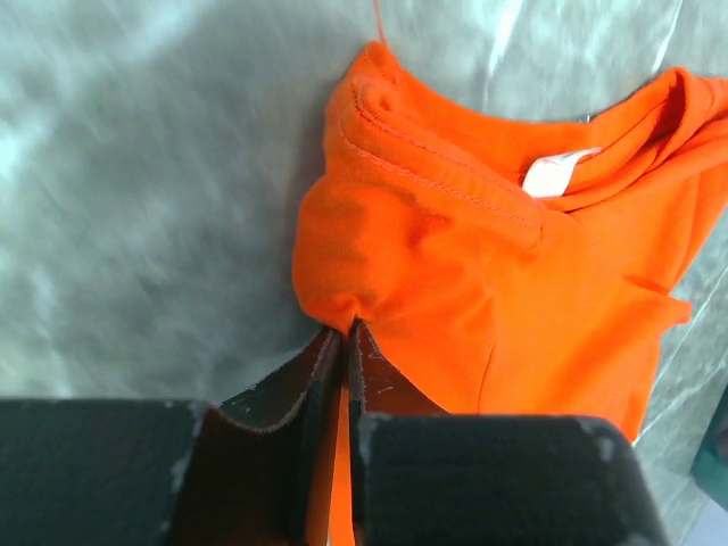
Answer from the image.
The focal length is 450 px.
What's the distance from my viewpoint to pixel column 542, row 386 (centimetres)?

23.0 cm, roughly.

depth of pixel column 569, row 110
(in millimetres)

178 mm.

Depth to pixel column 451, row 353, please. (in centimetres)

17.3 cm or so.

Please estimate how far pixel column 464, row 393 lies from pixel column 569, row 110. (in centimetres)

It comes to 12.2 cm.

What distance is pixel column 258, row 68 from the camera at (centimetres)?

Estimated at 11.2 cm.

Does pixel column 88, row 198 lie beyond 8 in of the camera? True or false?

False.

